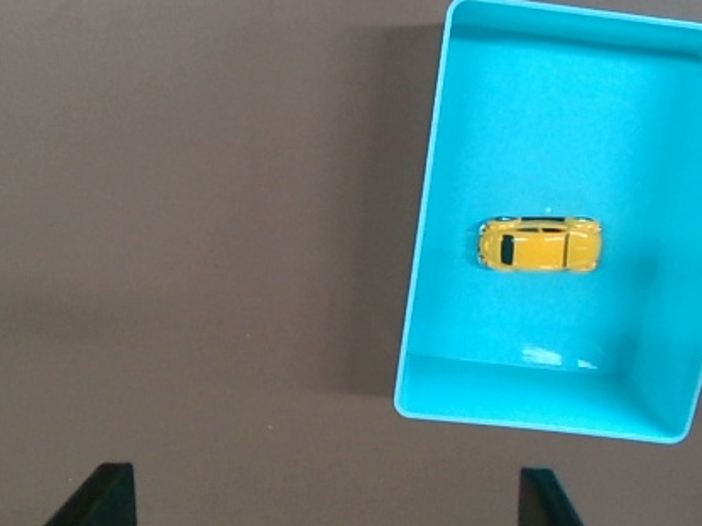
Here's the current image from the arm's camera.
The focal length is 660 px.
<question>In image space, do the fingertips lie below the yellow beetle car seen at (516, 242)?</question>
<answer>Yes.</answer>
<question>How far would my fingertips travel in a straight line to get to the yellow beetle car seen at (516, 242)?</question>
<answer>The yellow beetle car seen at (516, 242) is 0.410 m away.</answer>
